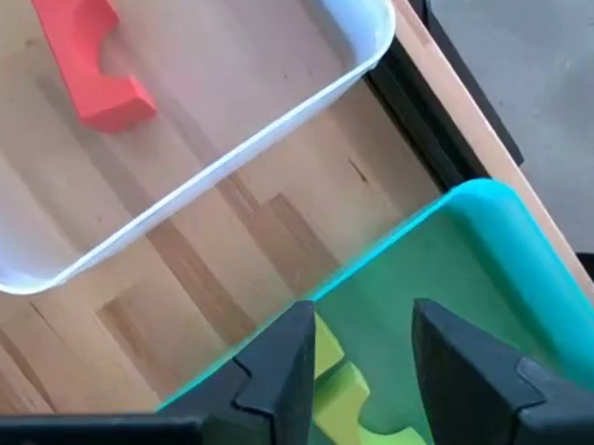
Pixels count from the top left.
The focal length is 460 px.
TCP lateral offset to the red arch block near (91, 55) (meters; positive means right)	-0.123
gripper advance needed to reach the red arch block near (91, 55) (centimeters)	14.3
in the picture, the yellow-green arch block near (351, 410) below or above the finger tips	below
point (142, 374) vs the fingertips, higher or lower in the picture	lower
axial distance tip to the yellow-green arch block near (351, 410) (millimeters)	80
